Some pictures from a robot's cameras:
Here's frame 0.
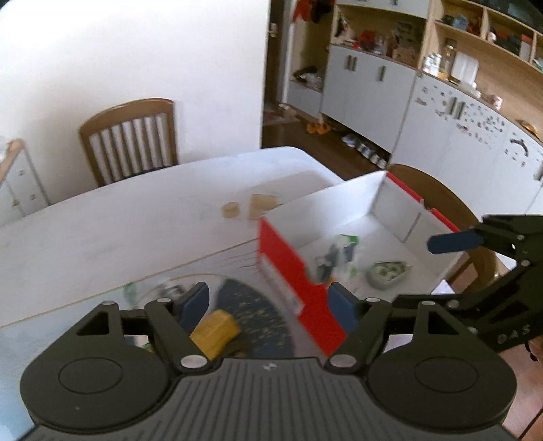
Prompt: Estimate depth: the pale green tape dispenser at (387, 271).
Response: About 39.1 centimeters

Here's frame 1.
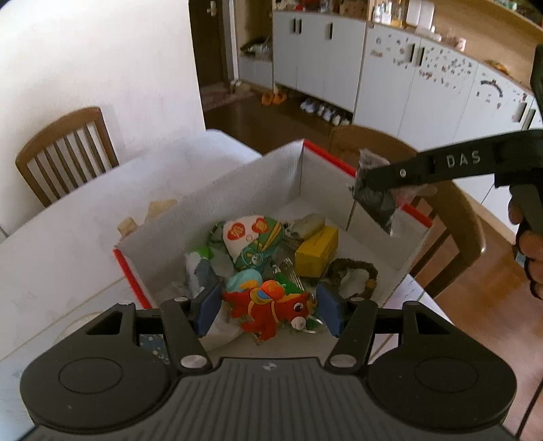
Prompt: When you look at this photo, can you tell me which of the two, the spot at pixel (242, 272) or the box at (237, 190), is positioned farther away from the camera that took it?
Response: The box at (237, 190)

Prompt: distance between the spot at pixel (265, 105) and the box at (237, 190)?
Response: About 238.0 centimeters

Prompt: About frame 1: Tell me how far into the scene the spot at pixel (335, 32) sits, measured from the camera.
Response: About 148.1 centimeters

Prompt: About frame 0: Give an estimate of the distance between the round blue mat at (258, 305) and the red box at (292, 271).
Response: About 8.8 centimeters

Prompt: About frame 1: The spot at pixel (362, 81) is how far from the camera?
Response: About 159.1 centimeters

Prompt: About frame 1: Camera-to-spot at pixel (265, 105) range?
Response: About 237.2 centimeters

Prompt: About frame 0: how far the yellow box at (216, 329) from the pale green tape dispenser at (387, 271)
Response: About 28.7 centimeters

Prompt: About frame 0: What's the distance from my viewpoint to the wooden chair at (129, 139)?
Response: About 101.7 centimeters

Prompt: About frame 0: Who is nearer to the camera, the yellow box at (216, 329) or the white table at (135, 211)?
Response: The yellow box

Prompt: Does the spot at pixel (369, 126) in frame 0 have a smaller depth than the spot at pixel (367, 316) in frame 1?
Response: No

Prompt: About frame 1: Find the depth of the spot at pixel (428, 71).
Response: About 116.1 centimeters

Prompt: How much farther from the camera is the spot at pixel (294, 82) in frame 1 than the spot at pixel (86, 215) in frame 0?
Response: 167.5 centimeters

